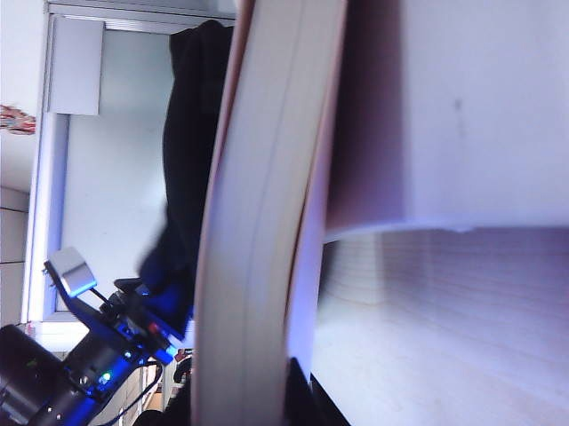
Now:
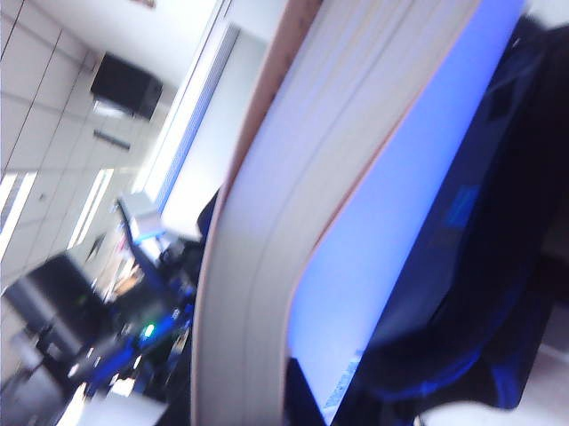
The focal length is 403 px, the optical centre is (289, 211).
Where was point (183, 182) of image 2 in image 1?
hidden
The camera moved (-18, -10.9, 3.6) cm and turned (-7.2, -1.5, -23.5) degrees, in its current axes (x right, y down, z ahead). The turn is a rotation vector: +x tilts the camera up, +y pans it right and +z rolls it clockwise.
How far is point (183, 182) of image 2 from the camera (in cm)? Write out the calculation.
In image 1: hidden, so can't triangulate
Estimated depth: about 69.1 cm
